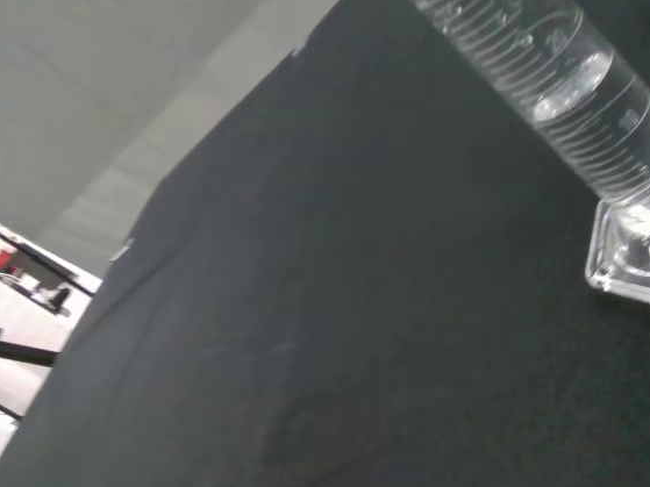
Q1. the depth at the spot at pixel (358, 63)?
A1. 59.1 centimetres

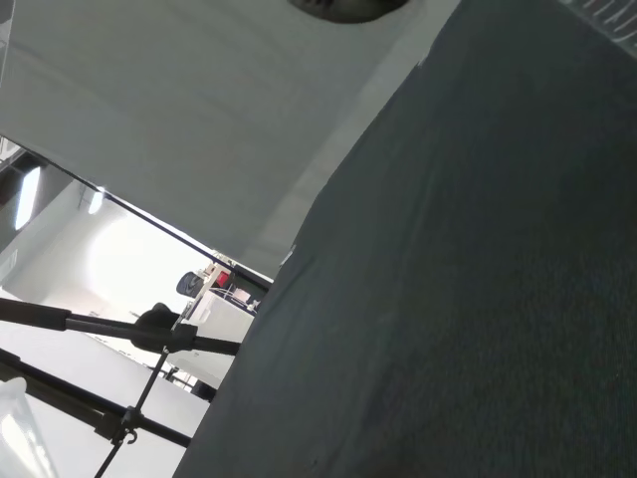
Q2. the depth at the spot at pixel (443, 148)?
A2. 42.1 centimetres

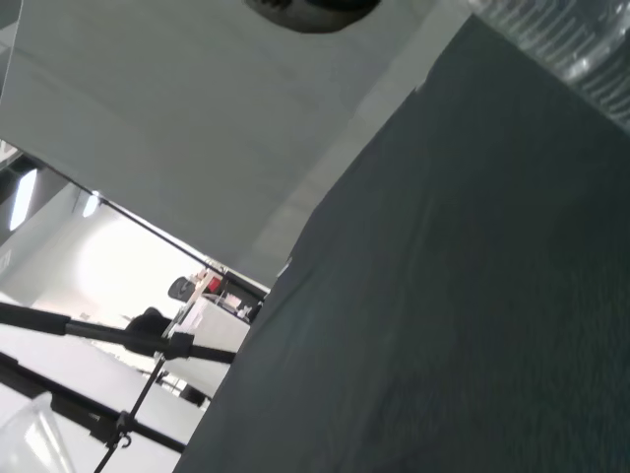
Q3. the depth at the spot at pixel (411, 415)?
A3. 25.2 centimetres

